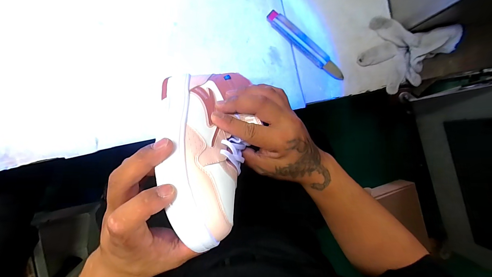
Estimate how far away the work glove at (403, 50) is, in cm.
38.6
